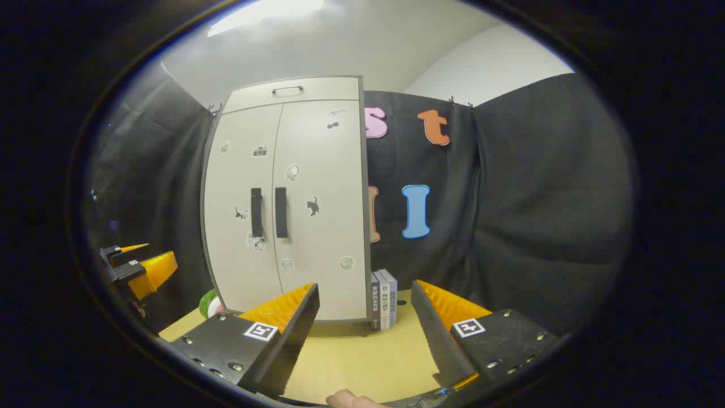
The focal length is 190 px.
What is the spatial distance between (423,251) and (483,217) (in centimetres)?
42.6

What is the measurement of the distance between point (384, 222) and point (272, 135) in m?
0.683

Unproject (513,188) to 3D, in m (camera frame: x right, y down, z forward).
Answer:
(0.786, -0.119, 0.711)

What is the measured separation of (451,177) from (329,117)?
749mm

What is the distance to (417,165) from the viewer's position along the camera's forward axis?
3.009 ft

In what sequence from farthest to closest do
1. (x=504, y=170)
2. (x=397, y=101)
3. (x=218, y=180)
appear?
(x=397, y=101)
(x=504, y=170)
(x=218, y=180)

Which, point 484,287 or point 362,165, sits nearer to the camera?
point 362,165

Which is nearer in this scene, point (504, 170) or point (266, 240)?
point (266, 240)

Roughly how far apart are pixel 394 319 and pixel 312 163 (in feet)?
2.391

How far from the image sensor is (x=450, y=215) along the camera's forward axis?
3.032ft

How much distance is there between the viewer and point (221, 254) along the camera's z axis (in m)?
0.429

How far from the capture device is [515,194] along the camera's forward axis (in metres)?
0.698

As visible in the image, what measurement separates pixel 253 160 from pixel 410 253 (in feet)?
2.909

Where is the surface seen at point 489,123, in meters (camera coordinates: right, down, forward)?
(0.788, -0.600, 0.817)

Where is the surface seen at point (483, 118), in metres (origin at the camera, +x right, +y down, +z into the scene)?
(0.782, -0.669, 0.857)

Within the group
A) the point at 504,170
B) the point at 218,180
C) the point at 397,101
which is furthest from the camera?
the point at 397,101

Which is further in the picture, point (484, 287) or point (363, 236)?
point (484, 287)

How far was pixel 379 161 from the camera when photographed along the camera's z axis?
35.56 inches

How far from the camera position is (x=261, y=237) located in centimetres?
45.4

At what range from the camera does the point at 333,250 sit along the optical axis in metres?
0.490

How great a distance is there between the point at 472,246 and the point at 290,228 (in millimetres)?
1019

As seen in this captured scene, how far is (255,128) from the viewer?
0.452 m

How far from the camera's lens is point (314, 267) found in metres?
0.483
